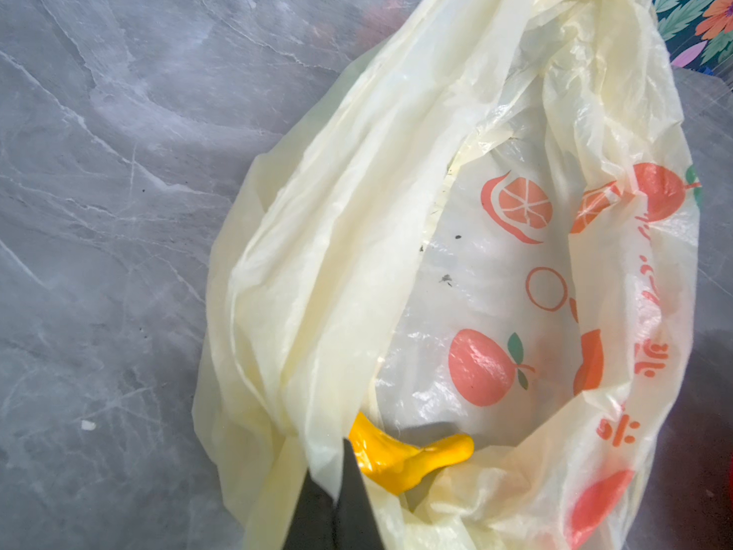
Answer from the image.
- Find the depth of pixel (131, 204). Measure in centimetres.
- 17.8 cm.
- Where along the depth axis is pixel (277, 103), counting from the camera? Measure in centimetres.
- 24.5 cm.
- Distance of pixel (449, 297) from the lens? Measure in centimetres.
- 22.1 cm.
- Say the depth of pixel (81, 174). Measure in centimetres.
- 17.5 cm.
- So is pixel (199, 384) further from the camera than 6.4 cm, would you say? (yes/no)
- Yes.
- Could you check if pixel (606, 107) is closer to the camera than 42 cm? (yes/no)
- Yes.
